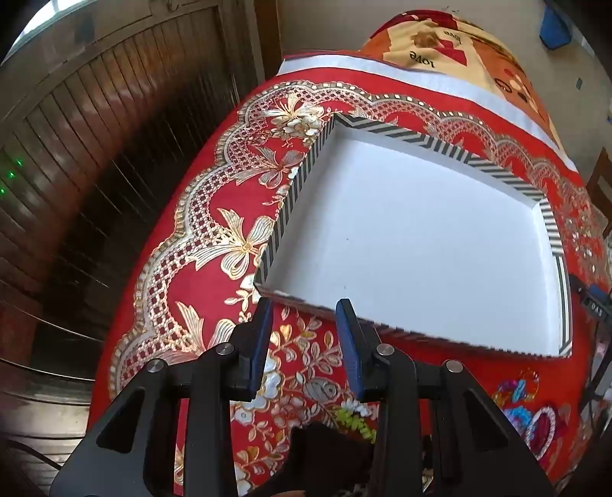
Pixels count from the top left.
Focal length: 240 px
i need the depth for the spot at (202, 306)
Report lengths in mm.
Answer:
183 mm
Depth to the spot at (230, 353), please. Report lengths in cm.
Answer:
7.4 cm
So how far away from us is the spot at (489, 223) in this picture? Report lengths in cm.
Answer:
20.8 cm
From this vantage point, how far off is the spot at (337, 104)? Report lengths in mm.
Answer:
291 mm
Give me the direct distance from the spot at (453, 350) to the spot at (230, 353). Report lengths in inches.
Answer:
6.6 in
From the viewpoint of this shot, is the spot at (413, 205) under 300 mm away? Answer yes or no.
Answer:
yes
